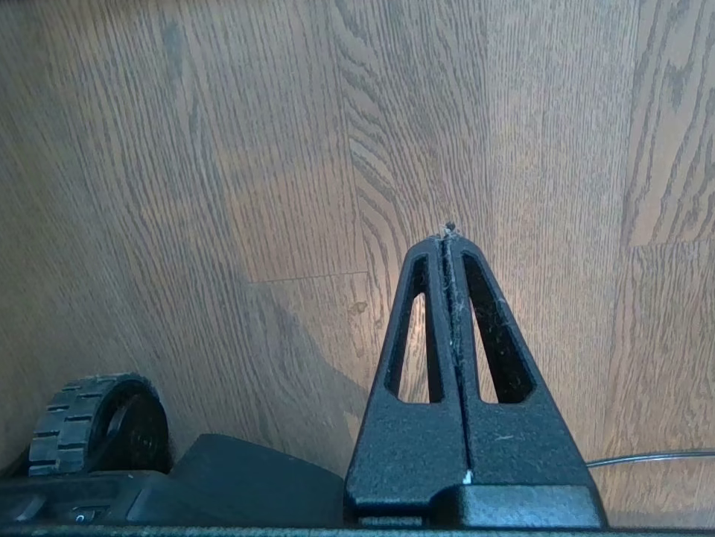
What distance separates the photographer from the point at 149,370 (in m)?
0.554

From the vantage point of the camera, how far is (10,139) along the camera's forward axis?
46.4 centimetres

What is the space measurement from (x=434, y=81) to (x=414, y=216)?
0.122 meters

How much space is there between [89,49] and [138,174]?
0.108m

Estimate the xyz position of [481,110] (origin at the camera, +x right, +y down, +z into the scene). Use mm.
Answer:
(109, -138, 411)

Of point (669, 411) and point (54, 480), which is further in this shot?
point (669, 411)

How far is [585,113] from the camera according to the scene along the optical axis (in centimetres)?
40.1

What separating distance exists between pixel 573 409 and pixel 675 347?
5.01 inches

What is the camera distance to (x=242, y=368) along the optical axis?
1.776 feet

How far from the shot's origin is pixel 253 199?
0.466 meters

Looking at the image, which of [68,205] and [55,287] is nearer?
[68,205]

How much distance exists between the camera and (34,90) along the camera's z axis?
1.459 feet

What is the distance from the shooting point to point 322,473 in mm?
559

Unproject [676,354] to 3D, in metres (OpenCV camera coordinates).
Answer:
(0.341, 0.092, 0.478)

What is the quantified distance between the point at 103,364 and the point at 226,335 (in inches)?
5.79

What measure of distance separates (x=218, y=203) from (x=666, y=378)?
1.655 feet

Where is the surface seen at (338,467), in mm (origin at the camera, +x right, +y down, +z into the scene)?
(-22, 242, 582)

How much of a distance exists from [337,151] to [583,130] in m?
0.221

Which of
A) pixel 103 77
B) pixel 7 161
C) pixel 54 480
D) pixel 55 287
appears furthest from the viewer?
pixel 55 287

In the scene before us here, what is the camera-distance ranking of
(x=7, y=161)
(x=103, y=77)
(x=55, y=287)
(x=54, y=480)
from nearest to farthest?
(x=54, y=480) → (x=103, y=77) → (x=7, y=161) → (x=55, y=287)

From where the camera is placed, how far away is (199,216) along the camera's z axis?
1.567ft

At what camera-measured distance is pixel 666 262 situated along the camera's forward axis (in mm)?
442

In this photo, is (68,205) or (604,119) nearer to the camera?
(604,119)
